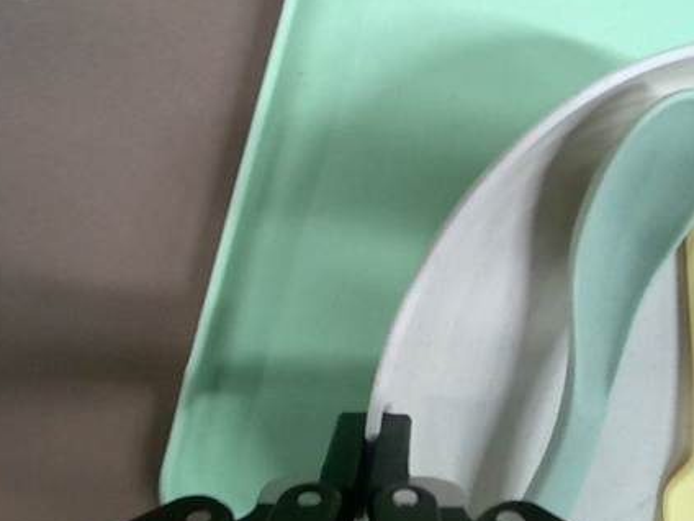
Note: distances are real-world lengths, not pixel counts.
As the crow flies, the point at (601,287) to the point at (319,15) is 4.5 in.
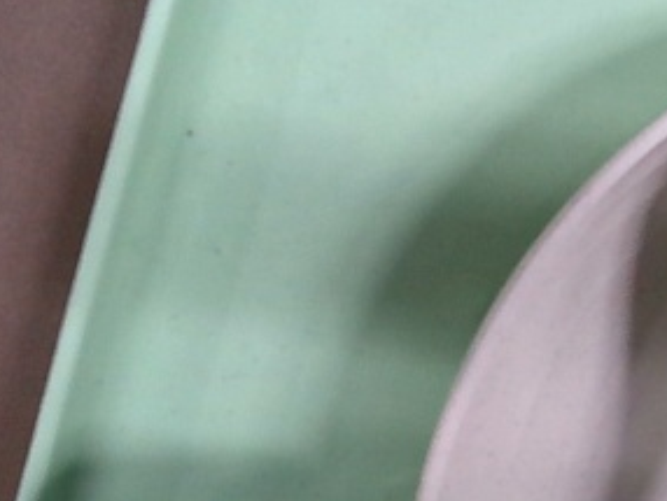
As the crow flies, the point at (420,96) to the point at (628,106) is 1.6 in.
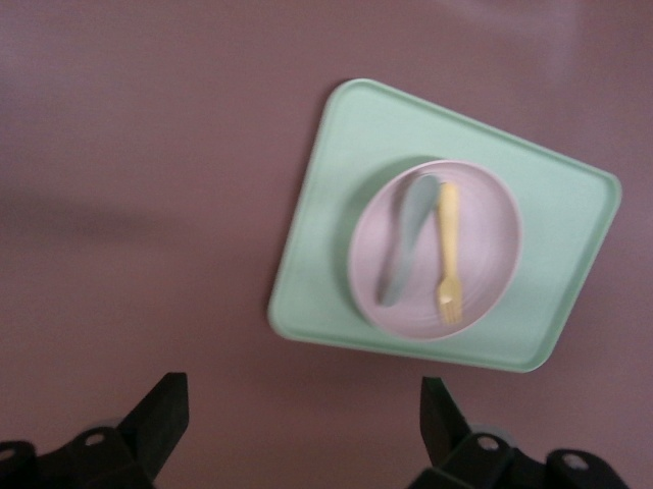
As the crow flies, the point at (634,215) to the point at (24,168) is 25.9 in.
